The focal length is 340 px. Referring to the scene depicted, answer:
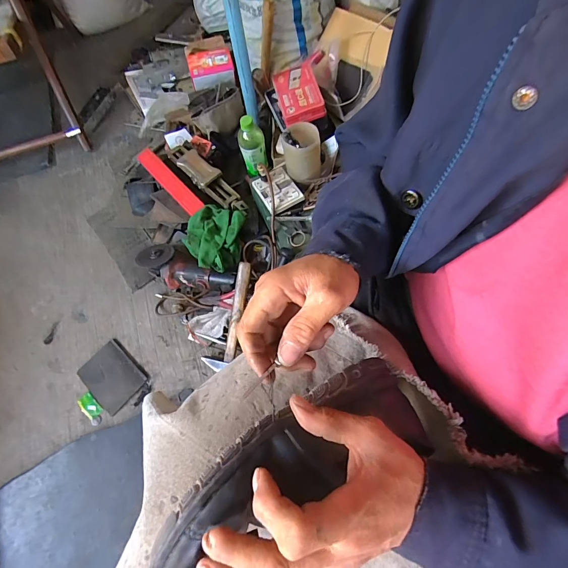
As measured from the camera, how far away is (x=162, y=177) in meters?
0.897

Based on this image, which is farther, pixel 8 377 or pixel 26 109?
pixel 26 109

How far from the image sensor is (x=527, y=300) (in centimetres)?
22.2

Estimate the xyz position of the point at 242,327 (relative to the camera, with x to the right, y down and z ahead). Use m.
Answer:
(-0.033, 0.035, 0.272)

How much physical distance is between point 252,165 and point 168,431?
0.697m

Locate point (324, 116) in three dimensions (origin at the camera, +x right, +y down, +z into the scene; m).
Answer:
(0.093, -0.389, 0.784)

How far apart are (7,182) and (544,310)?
1.309m

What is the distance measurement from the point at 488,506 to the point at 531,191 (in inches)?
8.15

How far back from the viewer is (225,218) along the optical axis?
81.7cm

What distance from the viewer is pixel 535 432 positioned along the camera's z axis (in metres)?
0.266

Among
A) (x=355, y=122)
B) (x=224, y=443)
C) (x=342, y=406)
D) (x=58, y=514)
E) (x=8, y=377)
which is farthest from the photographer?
(x=8, y=377)

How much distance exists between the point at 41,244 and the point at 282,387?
3.047 ft

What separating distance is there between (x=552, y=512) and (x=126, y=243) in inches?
38.22

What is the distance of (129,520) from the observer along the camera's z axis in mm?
639

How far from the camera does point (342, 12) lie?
31.43 inches

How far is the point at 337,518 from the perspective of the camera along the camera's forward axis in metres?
0.193

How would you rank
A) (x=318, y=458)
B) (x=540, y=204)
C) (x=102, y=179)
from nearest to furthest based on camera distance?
1. (x=540, y=204)
2. (x=318, y=458)
3. (x=102, y=179)

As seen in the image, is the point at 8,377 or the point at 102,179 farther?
the point at 102,179

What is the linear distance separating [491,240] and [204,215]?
0.692 m

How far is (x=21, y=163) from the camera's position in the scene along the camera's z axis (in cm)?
101.5

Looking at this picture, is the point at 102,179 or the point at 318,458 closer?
the point at 318,458

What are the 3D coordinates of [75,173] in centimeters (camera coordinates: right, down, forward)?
(-64.6, -34.3, 104.4)

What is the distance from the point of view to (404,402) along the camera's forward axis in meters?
0.293
